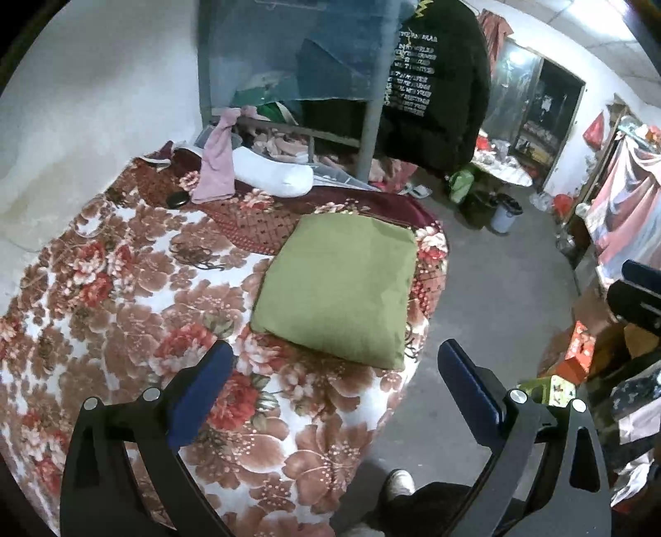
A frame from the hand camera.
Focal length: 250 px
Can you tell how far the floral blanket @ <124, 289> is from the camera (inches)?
Roughly 21.2 inches.
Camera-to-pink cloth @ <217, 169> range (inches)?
Roughly 33.7 inches.
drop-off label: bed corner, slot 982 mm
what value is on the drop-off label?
982 mm
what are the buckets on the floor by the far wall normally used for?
holding water or trash
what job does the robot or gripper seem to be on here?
folding laundry on a bed
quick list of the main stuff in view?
bed, floral sheet, folded green cloth, black top with white text, buckets, boxes, gripper jaws
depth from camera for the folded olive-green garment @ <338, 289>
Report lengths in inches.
Roughly 21.1 inches.
